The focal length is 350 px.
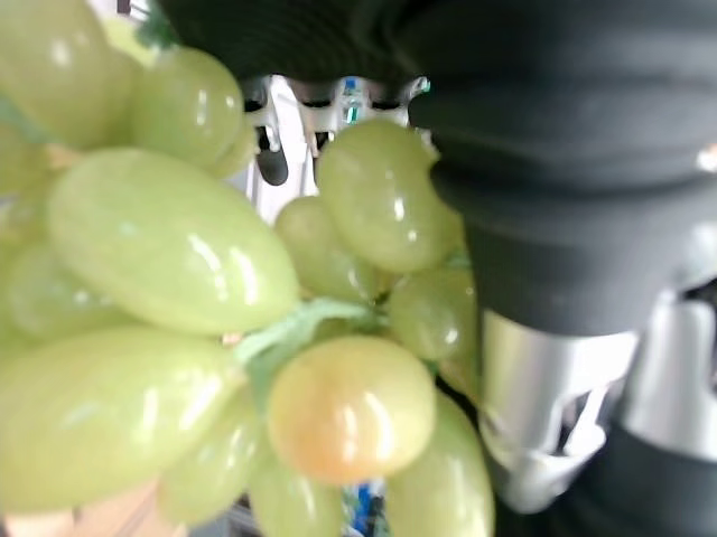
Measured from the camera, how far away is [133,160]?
2.56 inches

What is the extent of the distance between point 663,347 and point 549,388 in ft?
0.110

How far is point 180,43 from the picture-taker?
87mm

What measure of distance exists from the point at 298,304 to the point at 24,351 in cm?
5.3

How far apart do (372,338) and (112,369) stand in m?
0.052

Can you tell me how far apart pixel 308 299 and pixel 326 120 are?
0.087m

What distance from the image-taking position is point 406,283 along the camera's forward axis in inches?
3.45

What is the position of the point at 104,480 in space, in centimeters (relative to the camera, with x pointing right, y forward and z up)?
(-4.6, 6.2, -3.4)

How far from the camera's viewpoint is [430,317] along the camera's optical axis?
8.3 centimetres

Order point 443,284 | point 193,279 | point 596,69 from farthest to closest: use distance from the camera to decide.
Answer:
1. point 443,284
2. point 193,279
3. point 596,69

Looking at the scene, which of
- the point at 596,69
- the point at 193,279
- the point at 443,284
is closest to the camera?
the point at 596,69

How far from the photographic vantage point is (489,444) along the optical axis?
0.268 feet

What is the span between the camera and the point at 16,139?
0.081 m

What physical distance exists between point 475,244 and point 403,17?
0.039 m

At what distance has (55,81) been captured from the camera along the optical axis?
0.066m

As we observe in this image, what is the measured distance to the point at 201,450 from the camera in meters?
0.083

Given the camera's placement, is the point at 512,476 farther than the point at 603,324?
Yes

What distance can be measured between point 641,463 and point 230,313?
92 millimetres

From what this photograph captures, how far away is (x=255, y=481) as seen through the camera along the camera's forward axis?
0.097 m

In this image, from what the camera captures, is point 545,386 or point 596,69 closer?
point 596,69

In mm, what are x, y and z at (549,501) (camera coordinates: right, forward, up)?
(43, 81, -50)

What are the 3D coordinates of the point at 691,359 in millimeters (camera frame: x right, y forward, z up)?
(70, 75, -15)
